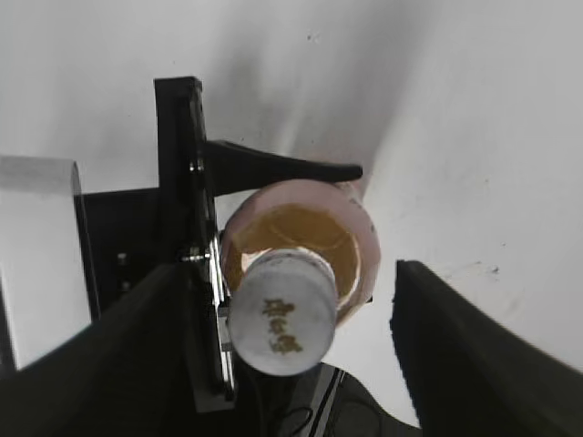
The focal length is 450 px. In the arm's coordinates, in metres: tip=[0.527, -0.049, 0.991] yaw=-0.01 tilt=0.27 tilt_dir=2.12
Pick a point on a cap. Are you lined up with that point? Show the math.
Cap: at (282, 323)
Where the gripper would land: (289, 295)
Offset right in the picture ≈ 0.000 m
Offset up in the picture ≈ -0.004 m
Picture right, in the arm's axes = (cos(yaw), sin(yaw)) = (cos(-0.01), sin(-0.01)) = (1.000, -0.010)
Picture up, in the arm's axes = (-sin(yaw), cos(yaw)) = (0.010, 1.000)
Move = offset right * picture right + offset up * picture up = 0.000 * (1.000, -0.010) + (-0.004) * (0.010, 1.000) = (0.000, -0.004) m
Target = tip + move = (0.527, -0.049) + (0.000, -0.004) = (0.527, -0.053) m
Length of the move = sqrt(0.000^2 + (-0.004)^2) = 0.004 m
Lined up (within 0.02 m)? 0.004 < 0.02, so yes
